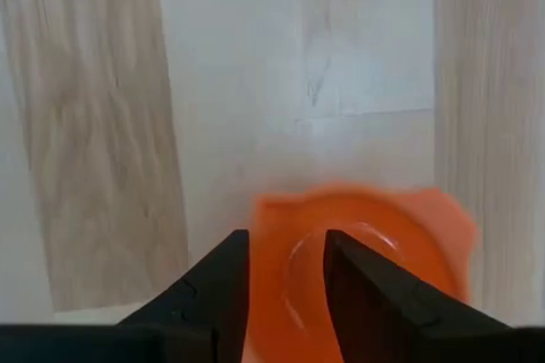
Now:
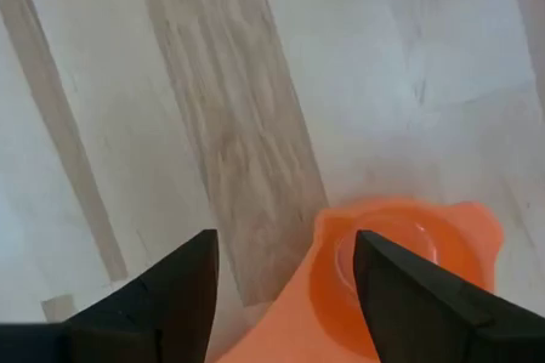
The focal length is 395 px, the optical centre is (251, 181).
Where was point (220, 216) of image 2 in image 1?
[42, 194]
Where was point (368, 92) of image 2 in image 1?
[254, 76]
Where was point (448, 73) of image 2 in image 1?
[347, 74]
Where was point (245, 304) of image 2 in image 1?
[57, 308]
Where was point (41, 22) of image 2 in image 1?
out of view
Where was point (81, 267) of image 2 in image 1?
out of view
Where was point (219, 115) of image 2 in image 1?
[60, 62]
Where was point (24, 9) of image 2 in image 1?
out of view
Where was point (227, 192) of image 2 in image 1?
[56, 164]
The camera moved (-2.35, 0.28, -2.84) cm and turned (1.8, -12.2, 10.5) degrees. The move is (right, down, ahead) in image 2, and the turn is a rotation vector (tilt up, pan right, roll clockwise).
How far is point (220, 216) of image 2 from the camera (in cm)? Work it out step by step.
In image 1: (42, 194)
Lens distortion: small
Without the rotation = (42, 194) rotated by (-1.8, 12.2, -10.5) degrees = (146, 232)
Parallax in x = 146 - 220 = -74 px
Pixels from centre = 146 - 251 = -105 px
Depth = (focal length * move right - pixels from centre * move ahead) / parallax = (395 * (-2.35) - (-105) * (-2.84)) / (-74) = (-928.25 - 298.2) / (-74) = -1226.45 / (-74) = 16.6 cm
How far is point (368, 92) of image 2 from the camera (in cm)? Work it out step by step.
In image 1: (254, 76)
Lens distortion: small
Without the rotation = (254, 76) rotated by (-1.8, 12.2, -10.5) degrees = (320, 81)
Parallax in x = 320 - 368 = -48 px
Pixels from centre = 320 - 251 = 69 px
Depth = (focal length * move right - pixels from centre * move ahead) / parallax = (395 * (-2.35) - 69 * (-2.84)) / (-48) = (-928.25 - (-195.96)) / (-48) = -732.29 / (-48) = 15.3 cm
